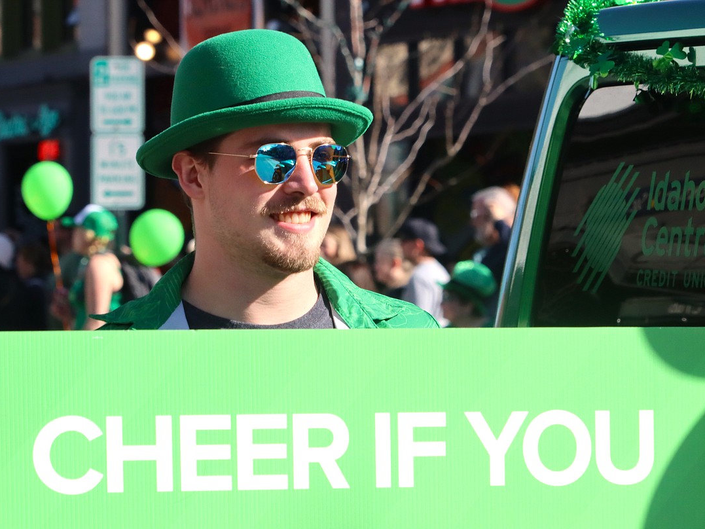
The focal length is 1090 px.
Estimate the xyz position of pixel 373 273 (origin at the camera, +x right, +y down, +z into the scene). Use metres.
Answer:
(0.17, 0.07, 8.85)

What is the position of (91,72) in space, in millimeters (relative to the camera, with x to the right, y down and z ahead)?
(-1921, -1416, 8010)

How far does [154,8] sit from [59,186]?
10817mm

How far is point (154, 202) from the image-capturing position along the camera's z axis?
19.1m

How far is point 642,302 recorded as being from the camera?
9.80 feet

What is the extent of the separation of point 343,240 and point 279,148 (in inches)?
245

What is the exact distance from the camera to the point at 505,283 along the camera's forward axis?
3171mm

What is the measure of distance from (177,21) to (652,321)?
16002 mm

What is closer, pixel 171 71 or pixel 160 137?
pixel 160 137

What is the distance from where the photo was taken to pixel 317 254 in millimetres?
2178

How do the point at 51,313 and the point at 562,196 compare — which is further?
the point at 51,313

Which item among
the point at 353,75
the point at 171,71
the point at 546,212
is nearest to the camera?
the point at 546,212

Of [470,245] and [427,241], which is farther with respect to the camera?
[470,245]

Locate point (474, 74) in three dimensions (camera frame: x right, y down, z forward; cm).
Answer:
(158, -246, 1407)

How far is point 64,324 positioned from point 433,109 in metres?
7.04

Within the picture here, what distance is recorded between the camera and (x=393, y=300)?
249cm

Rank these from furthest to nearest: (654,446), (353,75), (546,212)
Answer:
(353,75), (546,212), (654,446)

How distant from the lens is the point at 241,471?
6.07ft

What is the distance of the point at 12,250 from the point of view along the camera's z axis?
1020 cm

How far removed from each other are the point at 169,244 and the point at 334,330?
18.9 feet

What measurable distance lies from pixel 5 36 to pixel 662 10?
2151cm

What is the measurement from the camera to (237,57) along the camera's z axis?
218 centimetres

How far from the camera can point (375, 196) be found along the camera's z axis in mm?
13220
